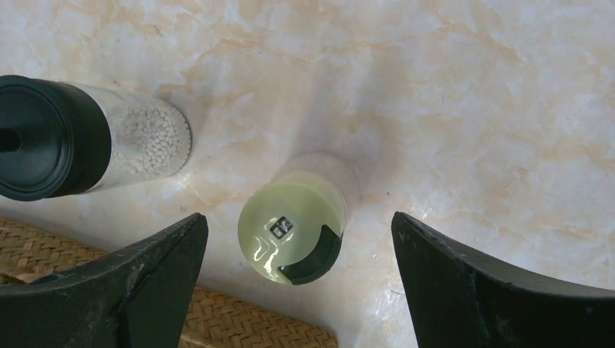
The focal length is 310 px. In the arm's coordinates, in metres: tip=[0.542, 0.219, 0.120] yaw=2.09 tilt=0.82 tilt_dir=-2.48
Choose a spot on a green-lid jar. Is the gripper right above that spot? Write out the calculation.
Green-lid jar: at (293, 233)
Going straight down, the gripper lands at: (299, 219)
Error right in the picture: about 0.000 m
Error up in the picture: about -0.004 m
Picture right, in the arm's axes = (cos(yaw), sin(yaw)) = (cos(2.09), sin(2.09)) = (-0.496, 0.868)
Picture up, in the arm's axes = (-sin(yaw), cos(yaw)) = (-0.868, -0.496)
Move = error right * picture right + error up * picture up = 0.000 * (-0.496, 0.868) + (-0.004) * (-0.868, -0.496) = (0.003, 0.002) m
New position = tip + move = (0.542, 0.219) + (0.003, 0.002) = (0.545, 0.221) m
Distance to move = sqrt(0.003^2 + 0.002^2) = 0.004 m
Lined up (within 0.02 m)? 0.004 < 0.02, so yes
